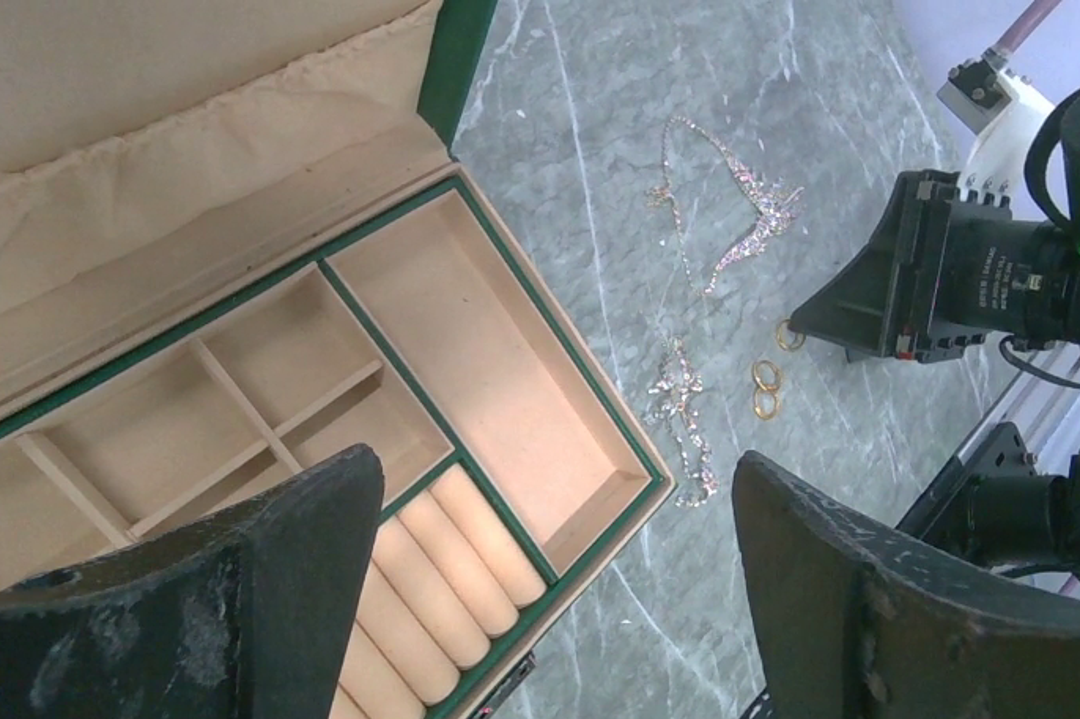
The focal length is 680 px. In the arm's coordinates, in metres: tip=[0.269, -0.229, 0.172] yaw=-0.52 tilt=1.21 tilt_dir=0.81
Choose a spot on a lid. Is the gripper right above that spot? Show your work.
Lid: at (81, 252)
Spot straight below the gripper: (399, 496)
Offset right in the image ≈ -0.101 m
Offset up in the image ≈ 0.058 m
Image right, in the arm's axes = (cos(yaw), sin(yaw)) = (cos(-0.52), sin(-0.52)) = (0.868, -0.497)
Image up, in the arm's axes = (-sin(yaw), cos(yaw)) = (0.497, 0.868)
Move = offset right * image right + offset up * image up = -0.101 * (0.868, -0.497) + 0.058 * (0.497, 0.868) = (-0.059, 0.101) m
Goal = tip + move = (0.269, -0.229) + (-0.059, 0.101) = (0.210, -0.128) m
Distance to move = sqrt((-0.059)^2 + 0.101^2) = 0.117 m
Lined up (within 0.02 m)? 0.117 >= 0.02, so no
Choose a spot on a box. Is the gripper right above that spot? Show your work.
Box: at (238, 298)
Spot straight below the gripper: (399, 496)
Offset right in the image ≈ -0.061 m
Offset up in the image ≈ 0.060 m
Image right, in the arm's axes = (cos(yaw), sin(yaw)) = (cos(-0.52), sin(-0.52)) = (0.868, -0.497)
Image up, in the arm's axes = (-sin(yaw), cos(yaw)) = (0.497, 0.868)
Move = offset right * image right + offset up * image up = -0.061 * (0.868, -0.497) + 0.060 * (0.497, 0.868) = (-0.023, 0.082) m
Goal = tip + move = (0.269, -0.229) + (-0.023, 0.082) = (0.246, -0.147) m
Distance to move = sqrt((-0.023)^2 + 0.082^2) = 0.085 m
Lined up (within 0.02 m)? 0.085 >= 0.02, so no
